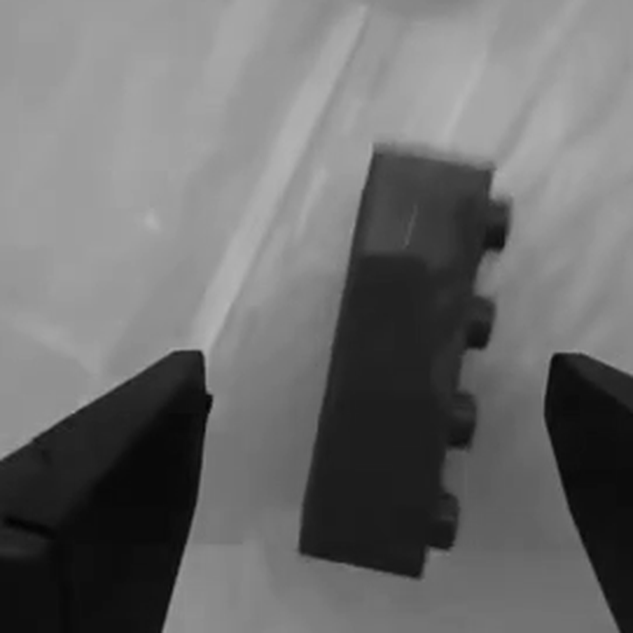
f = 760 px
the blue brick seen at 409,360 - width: 0.8 inches
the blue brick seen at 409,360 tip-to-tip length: 2.5 inches
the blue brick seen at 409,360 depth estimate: 4.5 inches
